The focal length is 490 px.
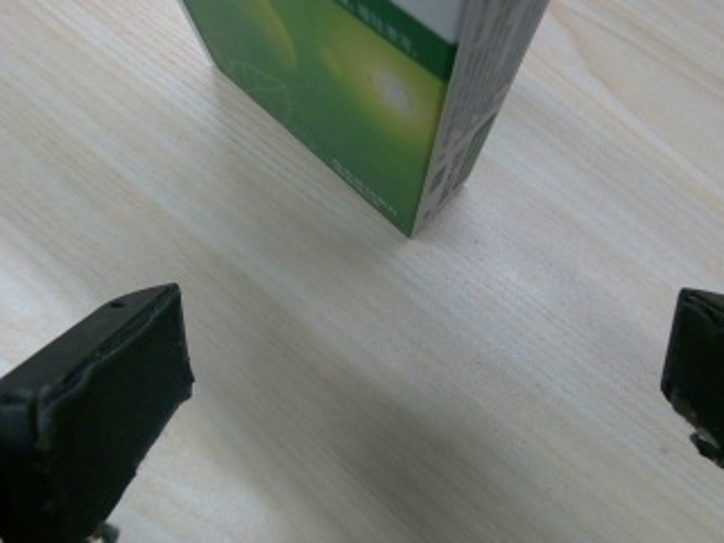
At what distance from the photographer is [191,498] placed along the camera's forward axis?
0.433 feet

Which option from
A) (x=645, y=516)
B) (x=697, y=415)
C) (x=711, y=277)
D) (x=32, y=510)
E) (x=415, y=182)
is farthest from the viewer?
(x=711, y=277)

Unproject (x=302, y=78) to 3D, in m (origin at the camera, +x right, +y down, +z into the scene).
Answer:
(-0.014, -0.046, 0.116)

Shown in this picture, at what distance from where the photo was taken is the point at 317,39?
0.310 feet

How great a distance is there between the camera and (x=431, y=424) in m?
0.14

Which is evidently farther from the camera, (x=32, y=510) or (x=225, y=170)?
(x=225, y=170)

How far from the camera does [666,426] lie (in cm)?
14.0

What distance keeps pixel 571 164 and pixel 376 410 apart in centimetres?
10.3

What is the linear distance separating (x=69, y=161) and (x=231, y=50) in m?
0.07

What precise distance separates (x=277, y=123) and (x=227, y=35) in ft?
0.12

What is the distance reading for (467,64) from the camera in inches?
2.96

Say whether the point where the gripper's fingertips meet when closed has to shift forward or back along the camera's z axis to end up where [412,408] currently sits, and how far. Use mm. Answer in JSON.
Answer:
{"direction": "forward", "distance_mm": 28}

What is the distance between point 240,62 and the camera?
0.14 meters

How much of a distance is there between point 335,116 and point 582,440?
0.11 meters

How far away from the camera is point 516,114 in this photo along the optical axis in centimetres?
16.7

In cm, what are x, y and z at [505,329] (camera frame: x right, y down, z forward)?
(4.4, 1.7, 14.7)

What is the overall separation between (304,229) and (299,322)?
0.096 feet

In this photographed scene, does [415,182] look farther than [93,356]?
Yes

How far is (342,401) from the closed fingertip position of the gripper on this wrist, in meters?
0.04

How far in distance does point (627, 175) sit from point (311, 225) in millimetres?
108

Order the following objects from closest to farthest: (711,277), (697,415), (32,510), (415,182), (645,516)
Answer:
(32,510)
(697,415)
(415,182)
(645,516)
(711,277)

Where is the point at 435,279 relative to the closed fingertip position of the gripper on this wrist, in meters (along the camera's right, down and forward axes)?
(0.009, -0.006, 0.039)

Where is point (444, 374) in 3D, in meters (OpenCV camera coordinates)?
(0.024, 0.030, 0.143)

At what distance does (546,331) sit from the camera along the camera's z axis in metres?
0.15

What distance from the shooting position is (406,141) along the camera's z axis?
0.10 meters

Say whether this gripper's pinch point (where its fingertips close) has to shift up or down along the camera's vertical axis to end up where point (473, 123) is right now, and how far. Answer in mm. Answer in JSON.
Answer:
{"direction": "up", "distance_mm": 41}

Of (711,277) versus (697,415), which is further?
(711,277)
